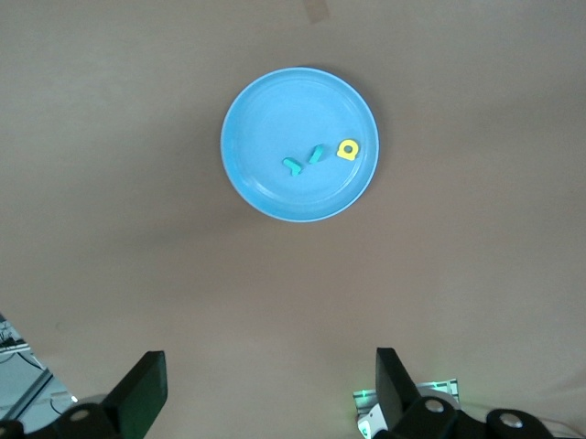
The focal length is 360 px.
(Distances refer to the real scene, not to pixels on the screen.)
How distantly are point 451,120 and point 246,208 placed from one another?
0.967 ft

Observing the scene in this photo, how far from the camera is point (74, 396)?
2.436 ft

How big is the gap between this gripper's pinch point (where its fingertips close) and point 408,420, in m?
0.078

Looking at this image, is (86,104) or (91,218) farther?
(91,218)

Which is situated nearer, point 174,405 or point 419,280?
point 419,280

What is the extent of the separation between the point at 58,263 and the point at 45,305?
104mm

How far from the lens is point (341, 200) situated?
0.481 meters

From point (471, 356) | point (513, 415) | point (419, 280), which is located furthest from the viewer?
point (471, 356)

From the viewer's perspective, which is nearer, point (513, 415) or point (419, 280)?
point (513, 415)

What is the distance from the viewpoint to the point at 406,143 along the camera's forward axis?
0.455m

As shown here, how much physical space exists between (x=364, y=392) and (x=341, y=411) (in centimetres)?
7.2

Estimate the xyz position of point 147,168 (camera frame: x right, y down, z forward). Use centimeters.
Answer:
(-20.7, -7.7, 49.5)

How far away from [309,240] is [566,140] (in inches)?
14.03

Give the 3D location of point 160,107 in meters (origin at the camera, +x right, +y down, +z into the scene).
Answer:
(-0.174, -0.149, 0.454)

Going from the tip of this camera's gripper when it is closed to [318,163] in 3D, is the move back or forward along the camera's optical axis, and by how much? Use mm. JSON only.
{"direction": "forward", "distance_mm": 308}

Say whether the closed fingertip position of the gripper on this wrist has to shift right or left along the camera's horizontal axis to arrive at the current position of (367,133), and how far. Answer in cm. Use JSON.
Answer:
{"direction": "right", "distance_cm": 10.0}

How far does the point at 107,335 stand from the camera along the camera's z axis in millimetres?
651

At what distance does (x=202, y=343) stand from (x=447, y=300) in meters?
0.431

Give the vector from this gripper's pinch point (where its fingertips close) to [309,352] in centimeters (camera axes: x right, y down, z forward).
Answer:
(3.6, 17.1, 47.5)

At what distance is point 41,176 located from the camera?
0.509 m

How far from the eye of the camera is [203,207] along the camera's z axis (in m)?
0.517

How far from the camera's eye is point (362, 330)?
60.7 centimetres

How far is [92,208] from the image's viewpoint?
1.739ft

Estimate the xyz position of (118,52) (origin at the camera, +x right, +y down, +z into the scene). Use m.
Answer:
(-0.215, -0.207, 0.426)

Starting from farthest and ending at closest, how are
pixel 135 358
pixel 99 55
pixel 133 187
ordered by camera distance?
1. pixel 135 358
2. pixel 133 187
3. pixel 99 55

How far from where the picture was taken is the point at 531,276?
53.7cm

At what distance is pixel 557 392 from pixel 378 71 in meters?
0.665
